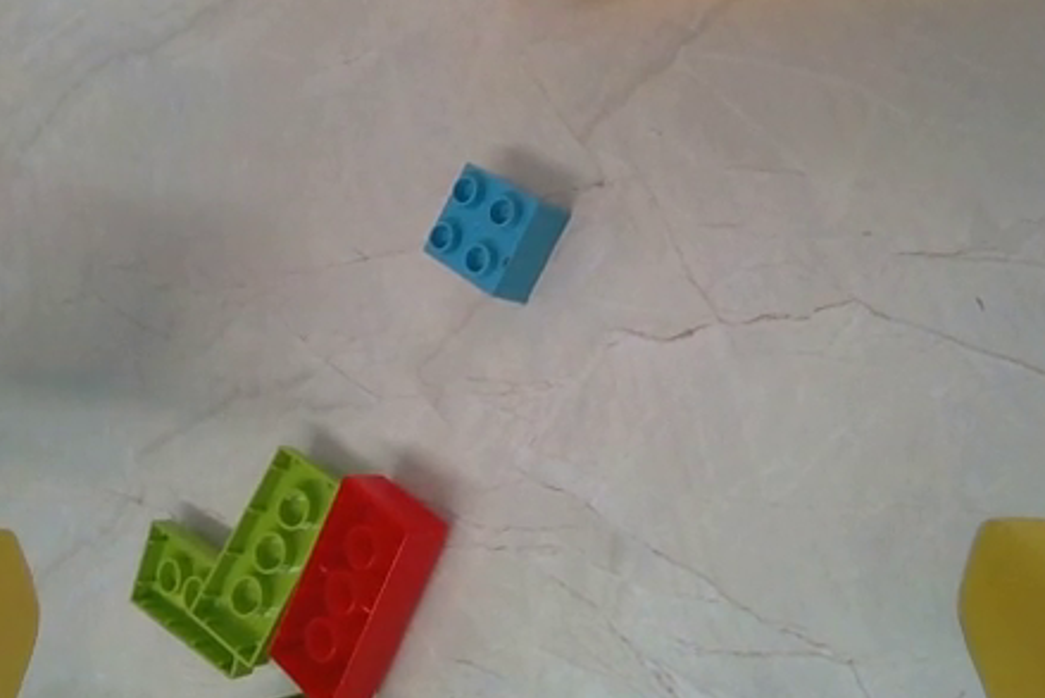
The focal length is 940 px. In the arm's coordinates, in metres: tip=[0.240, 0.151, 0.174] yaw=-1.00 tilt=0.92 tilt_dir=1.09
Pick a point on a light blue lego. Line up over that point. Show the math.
Light blue lego: pixel (493, 234)
Where the gripper would land: (873, 531)
Error right in the image ≈ -0.093 m
Error up in the image ≈ 0.086 m
Image right, in the arm's axes = (cos(yaw), sin(yaw)) = (cos(-1.00), sin(-1.00)) = (0.540, -0.841)
Image up, in the arm's axes = (-sin(yaw), cos(yaw)) = (0.841, 0.540)
Move = error right × image right + error up × image up = -0.093 × (0.540, -0.841) + 0.086 × (0.841, 0.540) = (0.022, 0.125) m
Goal = tip + move = (0.240, 0.151) + (0.022, 0.125) = (0.262, 0.276) m
Distance to move = √(0.022² + 0.125²) = 0.127 m
Lined up already (within 0.02 m)? 0.127 ≥ 0.02, so no
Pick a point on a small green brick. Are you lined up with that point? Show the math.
Small green brick: pixel (260, 563)
Where the gripper would land: (873, 531)
Error right in the image ≈ -0.193 m
Error up in the image ≈ -0.009 m
Image right, in the arm's axes = (cos(yaw), sin(yaw)) = (cos(-1.00), sin(-1.00)) = (0.540, -0.841)
Image up, in the arm's axes = (-sin(yaw), cos(yaw)) = (0.841, 0.540)
Move = error right × image right + error up × image up = -0.193 × (0.540, -0.841) + (-0.009) × (0.841, 0.540) = (-0.112, 0.157) m
Goal = tip + move = (0.240, 0.151) + (-0.112, 0.157) = (0.128, 0.308) m
Distance to move = √((-0.112)² + 0.157²) = 0.193 m
Lined up (within 0.02 m)? 0.193 ≥ 0.02, so no
